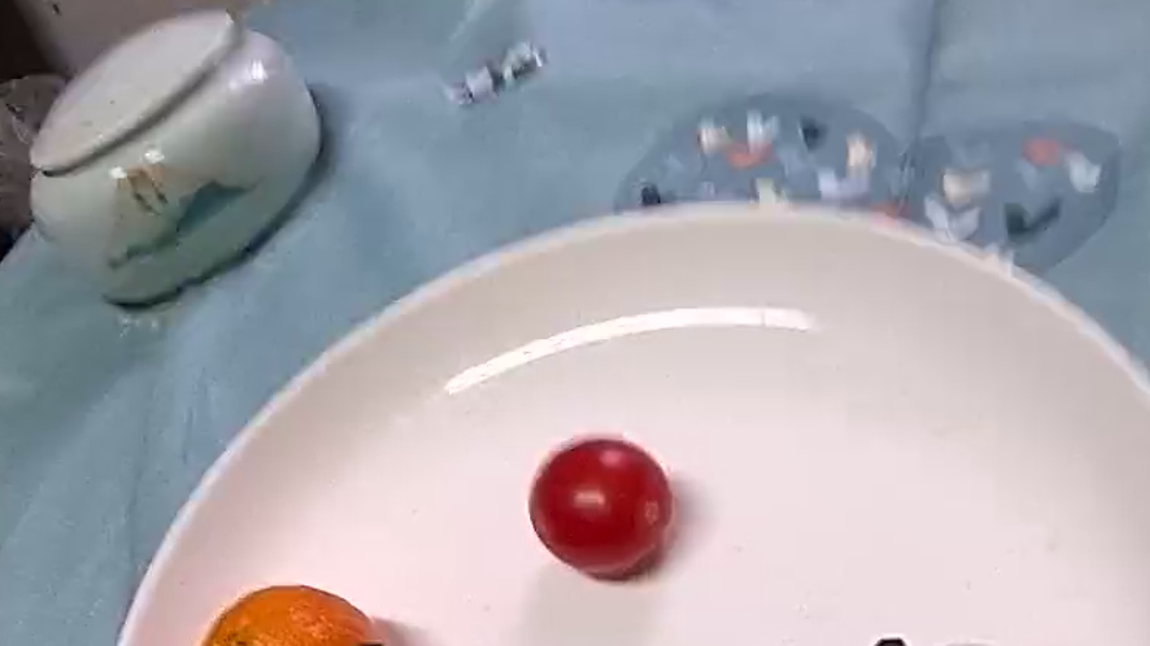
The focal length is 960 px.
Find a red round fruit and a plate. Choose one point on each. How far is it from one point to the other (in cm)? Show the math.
Red round fruit: at (600, 504), depth: about 20.8 cm
Plate: at (893, 434), depth: about 22.1 cm
Difference in the image plane: about 7.0 cm
Depth difference = 22.1 - 20.8 = 1.3 cm
Straight-line distance = sqrt(difference in the image plane^2 + depth difference^2) = sqrt(7.0^2 + 1.3^2) = 7.1 cm
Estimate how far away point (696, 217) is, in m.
0.25
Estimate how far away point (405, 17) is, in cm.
48.0
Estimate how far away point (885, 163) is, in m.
0.30
